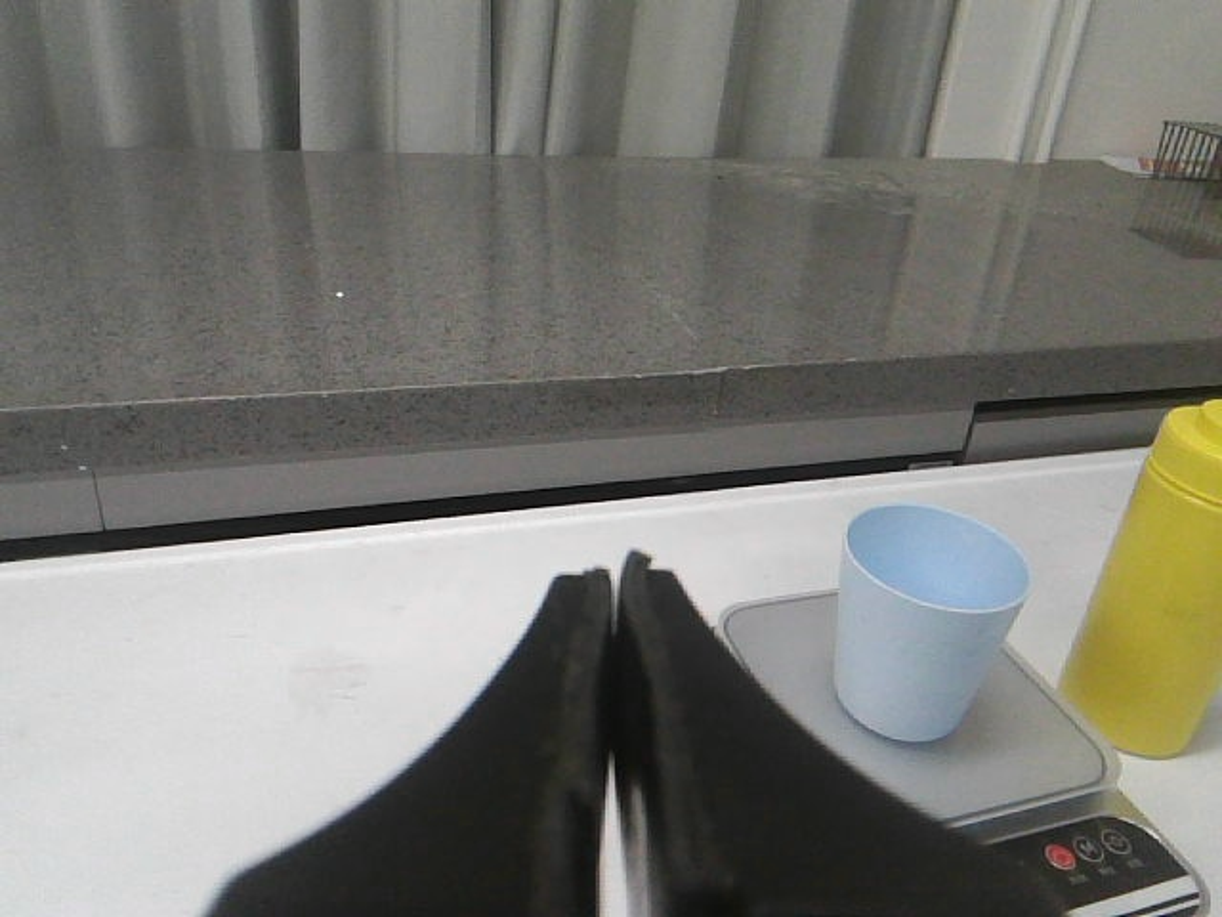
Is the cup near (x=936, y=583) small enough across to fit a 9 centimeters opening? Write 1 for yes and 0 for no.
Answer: 1
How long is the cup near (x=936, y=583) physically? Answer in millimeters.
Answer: 97 millimeters.
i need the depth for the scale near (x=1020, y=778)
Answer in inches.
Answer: 15.4 inches.
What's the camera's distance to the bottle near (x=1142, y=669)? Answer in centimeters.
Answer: 45.0 centimeters.
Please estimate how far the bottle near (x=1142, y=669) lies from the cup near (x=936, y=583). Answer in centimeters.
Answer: 12.7 centimeters.
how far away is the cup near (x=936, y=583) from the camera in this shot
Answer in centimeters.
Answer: 41.1 centimeters.
